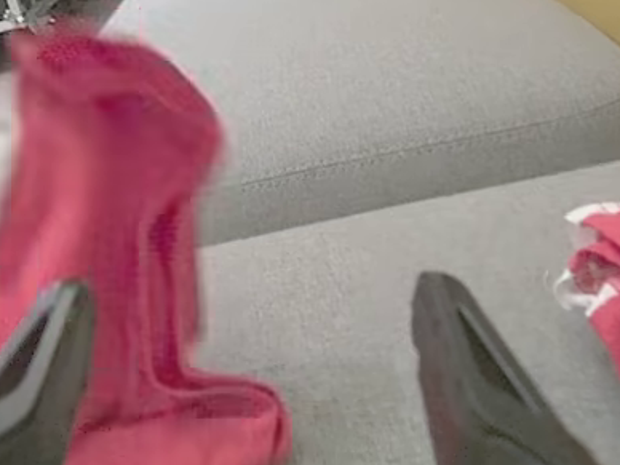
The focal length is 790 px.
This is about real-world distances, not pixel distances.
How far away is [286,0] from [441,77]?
324 millimetres

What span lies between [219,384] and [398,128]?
0.349 m

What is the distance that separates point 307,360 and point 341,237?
10.3cm

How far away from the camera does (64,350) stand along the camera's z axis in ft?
0.300

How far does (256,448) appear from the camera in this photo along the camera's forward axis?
0.231 meters

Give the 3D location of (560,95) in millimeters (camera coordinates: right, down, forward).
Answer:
(173, -96, 566)

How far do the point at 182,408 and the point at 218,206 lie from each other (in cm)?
32.1

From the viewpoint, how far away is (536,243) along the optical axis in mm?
335

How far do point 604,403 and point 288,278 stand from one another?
0.144 meters

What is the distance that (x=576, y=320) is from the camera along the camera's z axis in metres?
0.277

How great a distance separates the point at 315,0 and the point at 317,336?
1.990 ft

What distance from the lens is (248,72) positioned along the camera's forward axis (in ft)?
2.191

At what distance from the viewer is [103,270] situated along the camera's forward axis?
23.2 centimetres

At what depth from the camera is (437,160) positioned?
0.552m

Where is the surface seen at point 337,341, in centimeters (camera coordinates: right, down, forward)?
(1.0, 4.0, 28.7)

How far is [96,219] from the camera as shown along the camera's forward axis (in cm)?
23.0

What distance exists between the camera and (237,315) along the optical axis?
0.319m

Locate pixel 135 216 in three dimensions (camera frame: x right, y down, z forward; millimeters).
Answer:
(-53, -5, 234)
